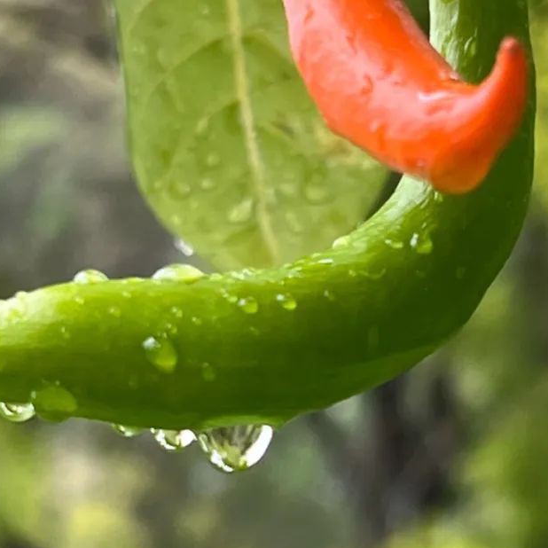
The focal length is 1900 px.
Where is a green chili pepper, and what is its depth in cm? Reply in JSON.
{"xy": [312, 295], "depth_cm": 19.1}
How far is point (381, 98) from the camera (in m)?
0.175
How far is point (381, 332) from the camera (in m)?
0.192
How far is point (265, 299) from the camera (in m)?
0.190
